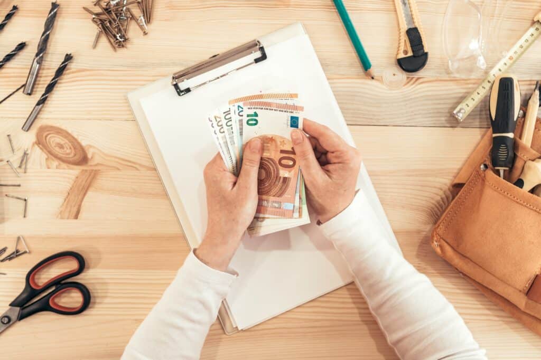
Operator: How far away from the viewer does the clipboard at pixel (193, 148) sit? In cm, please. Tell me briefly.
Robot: Around 58.5 cm.
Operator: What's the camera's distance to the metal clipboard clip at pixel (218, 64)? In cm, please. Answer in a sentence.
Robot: I'd say 57.5 cm.
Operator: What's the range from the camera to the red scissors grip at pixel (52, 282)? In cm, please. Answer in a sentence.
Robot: It's 57.3 cm away.
